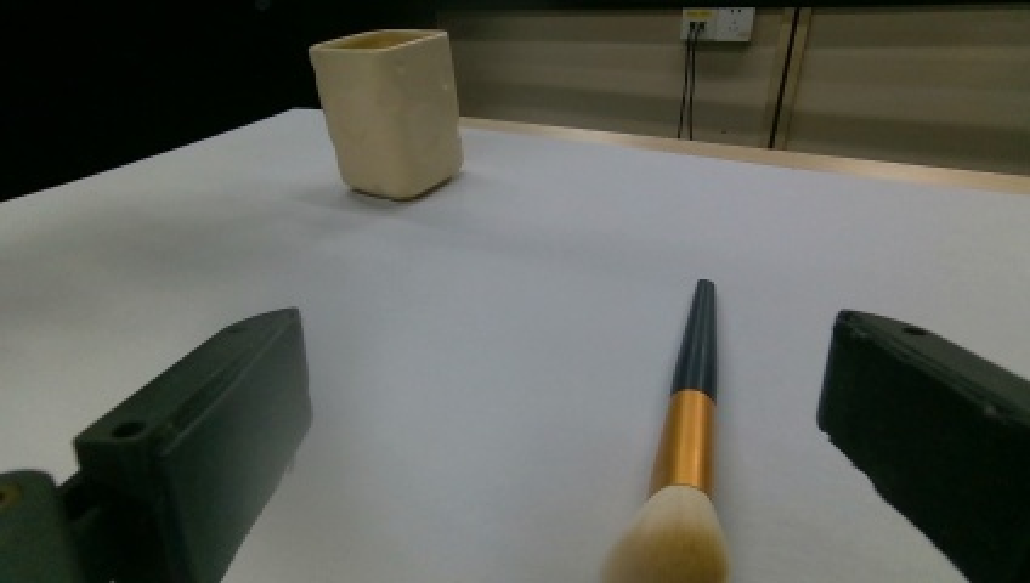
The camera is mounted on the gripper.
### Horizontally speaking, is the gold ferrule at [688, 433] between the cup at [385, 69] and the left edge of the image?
No

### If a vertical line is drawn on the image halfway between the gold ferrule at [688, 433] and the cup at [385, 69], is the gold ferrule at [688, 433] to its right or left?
Right

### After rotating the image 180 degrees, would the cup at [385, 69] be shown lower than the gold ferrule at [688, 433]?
Yes

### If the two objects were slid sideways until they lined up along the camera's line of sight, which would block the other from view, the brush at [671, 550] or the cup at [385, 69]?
The brush

